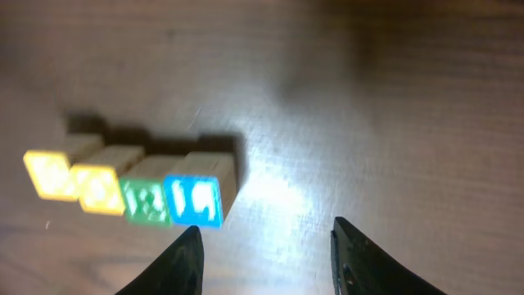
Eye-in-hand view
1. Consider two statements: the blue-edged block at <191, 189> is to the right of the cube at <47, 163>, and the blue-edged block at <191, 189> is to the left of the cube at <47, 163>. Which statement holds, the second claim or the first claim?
the first claim
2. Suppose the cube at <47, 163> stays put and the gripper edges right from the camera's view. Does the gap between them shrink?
no
